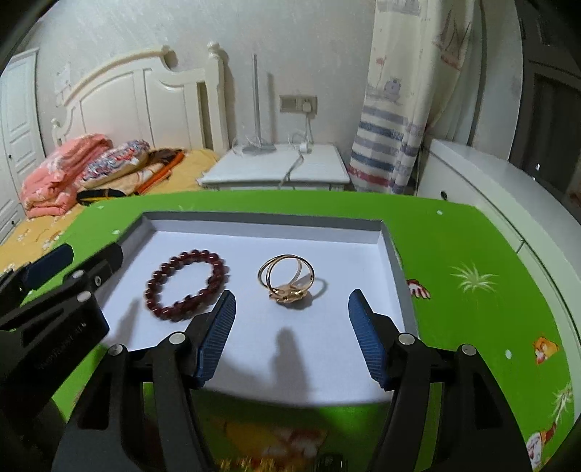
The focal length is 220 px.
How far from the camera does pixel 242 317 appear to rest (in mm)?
170

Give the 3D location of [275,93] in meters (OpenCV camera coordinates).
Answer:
(-0.080, -0.679, 0.875)

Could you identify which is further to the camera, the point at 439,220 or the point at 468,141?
the point at 468,141

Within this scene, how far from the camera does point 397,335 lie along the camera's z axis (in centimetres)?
7.5

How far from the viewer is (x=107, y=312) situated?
159 millimetres

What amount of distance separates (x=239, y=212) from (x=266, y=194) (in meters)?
0.099

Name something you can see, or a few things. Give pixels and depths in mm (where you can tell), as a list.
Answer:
- shallow grey tray (261, 218): 233 mm
- gold ring (288, 281)
- green cartoon-print cloth (472, 309): 161 mm
- white dresser (490, 182)
- dark red bead bracelet (186, 285)

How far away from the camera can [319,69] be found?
31.18 inches

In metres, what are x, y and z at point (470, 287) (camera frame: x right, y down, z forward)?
(0.191, 0.051, 0.181)

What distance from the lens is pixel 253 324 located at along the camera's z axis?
0.540ft

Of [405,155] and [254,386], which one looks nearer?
[254,386]

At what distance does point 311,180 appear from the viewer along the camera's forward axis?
0.720 meters

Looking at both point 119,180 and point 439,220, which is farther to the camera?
point 119,180

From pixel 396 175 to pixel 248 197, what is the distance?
0.451 metres

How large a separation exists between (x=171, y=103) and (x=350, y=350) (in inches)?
48.51

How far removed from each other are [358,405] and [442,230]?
0.823ft

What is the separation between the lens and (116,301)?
0.171 m

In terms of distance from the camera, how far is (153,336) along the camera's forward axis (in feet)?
0.488
